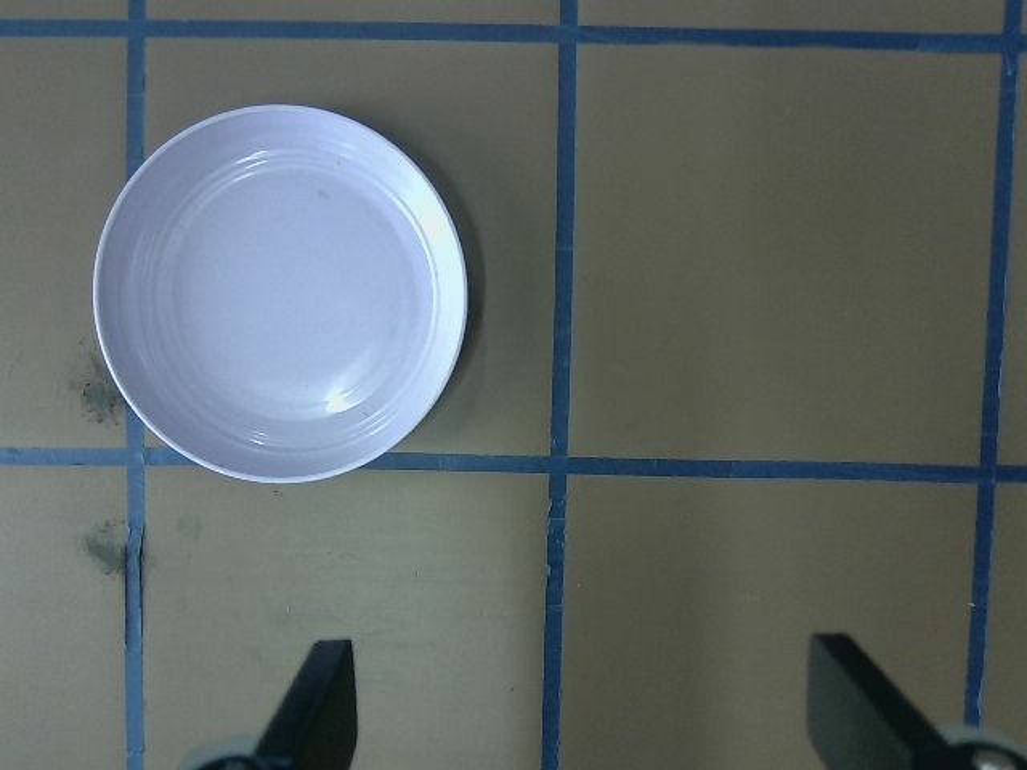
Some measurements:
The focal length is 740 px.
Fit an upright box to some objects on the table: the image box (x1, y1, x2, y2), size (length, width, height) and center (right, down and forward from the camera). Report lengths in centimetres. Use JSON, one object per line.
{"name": "white plate", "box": [93, 106, 467, 481], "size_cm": [19.1, 19.0, 2.3], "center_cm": [-12.2, -4.8, 40.2]}

